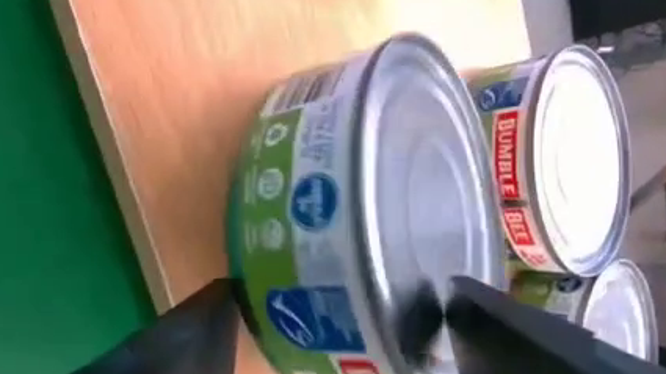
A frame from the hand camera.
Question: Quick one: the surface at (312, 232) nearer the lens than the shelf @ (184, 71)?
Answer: yes

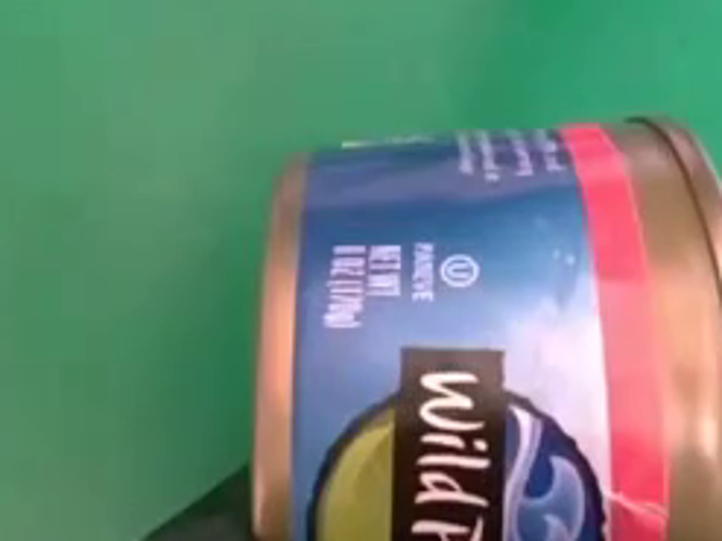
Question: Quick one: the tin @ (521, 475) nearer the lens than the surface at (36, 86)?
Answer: yes

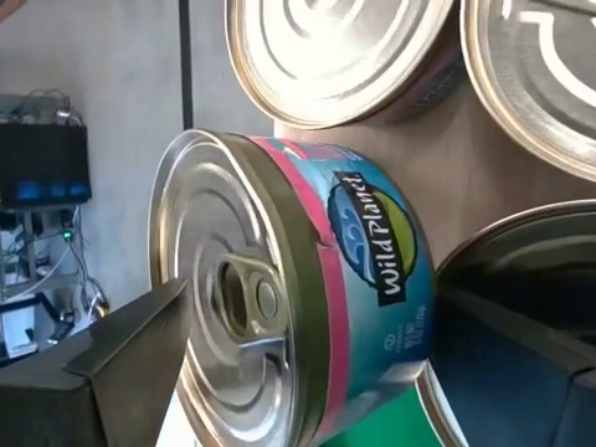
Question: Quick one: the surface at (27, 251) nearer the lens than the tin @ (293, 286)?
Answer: no

